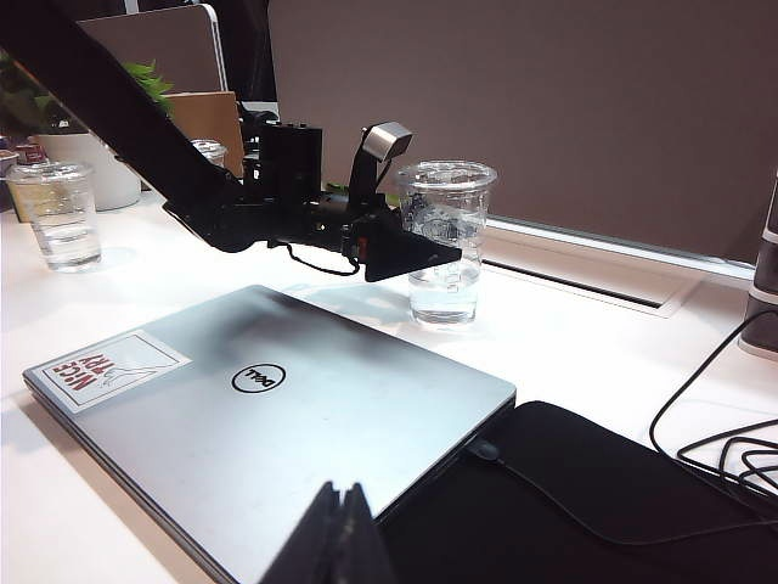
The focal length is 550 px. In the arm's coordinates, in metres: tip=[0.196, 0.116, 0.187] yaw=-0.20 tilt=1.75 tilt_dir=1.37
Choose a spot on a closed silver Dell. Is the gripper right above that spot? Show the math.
Closed silver Dell: pixel (261, 403)
Going straight down, the gripper lands: below the image
Gap right in the image ≈ -0.091 m
Gap up in the image ≈ 0.260 m
Image right, in the arm's axes = (cos(yaw), sin(yaw)) = (cos(-0.20), sin(-0.20)) = (0.980, -0.199)
Image up, in the arm's axes = (-sin(yaw), cos(yaw)) = (0.199, 0.980)
Move = gap right * image right + gap up * image up = -0.091 * (0.980, -0.199) + 0.260 * (0.199, 0.980) = (-0.037, 0.273) m
New position = tip + move = (0.196, 0.116) + (-0.037, 0.273) = (0.159, 0.389) m
Length of the move = sqrt((-0.037)^2 + 0.273^2) = 0.275 m
Lined up (within 0.02 m)? 0.275 >= 0.02, so no
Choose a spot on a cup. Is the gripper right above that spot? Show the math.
Cup: pixel (449, 213)
Going straight down, the gripper lands: below the image
Gap right in the image ≈ 0.047 m
Gap up in the image ≈ 0.397 m
Image right, in the arm's axes = (cos(yaw), sin(yaw)) = (cos(-0.20), sin(-0.20)) = (0.980, -0.199)
Image up, in the arm's axes = (-sin(yaw), cos(yaw)) = (0.199, 0.980)
Move = gap right * image right + gap up * image up = 0.047 * (0.980, -0.199) + 0.397 * (0.199, 0.980) = (0.125, 0.380) m
New position = tip + move = (0.196, 0.116) + (0.125, 0.380) = (0.321, 0.496) m
Length of the move = sqrt(0.125^2 + 0.380^2) = 0.400 m
Lined up (within 0.02 m)? 0.400 >= 0.02, so no
